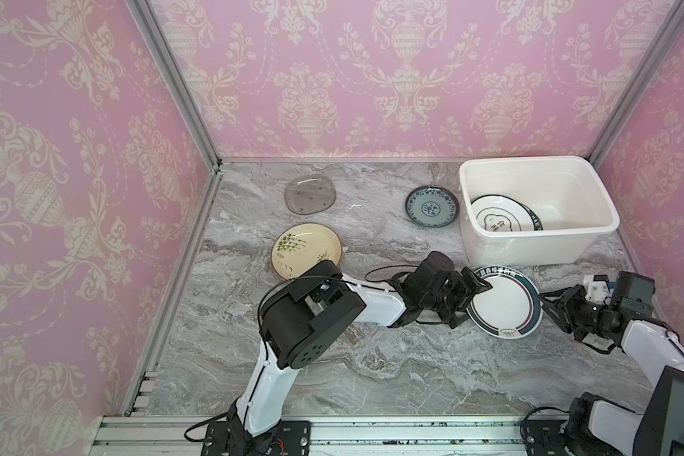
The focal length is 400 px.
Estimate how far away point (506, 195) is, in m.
1.07
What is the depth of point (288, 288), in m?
0.55
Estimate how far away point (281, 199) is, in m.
1.14
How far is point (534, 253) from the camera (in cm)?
99.2
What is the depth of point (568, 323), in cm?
79.9
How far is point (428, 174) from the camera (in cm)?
120.6
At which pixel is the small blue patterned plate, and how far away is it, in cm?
(431, 205), 112.2 cm
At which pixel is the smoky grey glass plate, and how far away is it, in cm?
(304, 194), 115.6 cm
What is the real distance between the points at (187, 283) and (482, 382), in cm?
74.2
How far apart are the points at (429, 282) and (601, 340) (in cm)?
45.2
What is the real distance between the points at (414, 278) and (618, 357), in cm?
49.7
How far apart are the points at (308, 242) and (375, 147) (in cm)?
38.5
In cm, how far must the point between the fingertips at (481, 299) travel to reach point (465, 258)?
13.5
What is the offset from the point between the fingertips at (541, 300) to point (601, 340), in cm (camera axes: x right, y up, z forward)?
13.1, -8.7, -0.6
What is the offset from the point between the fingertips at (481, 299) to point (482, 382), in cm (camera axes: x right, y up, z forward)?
-1.7, -15.5, -7.7
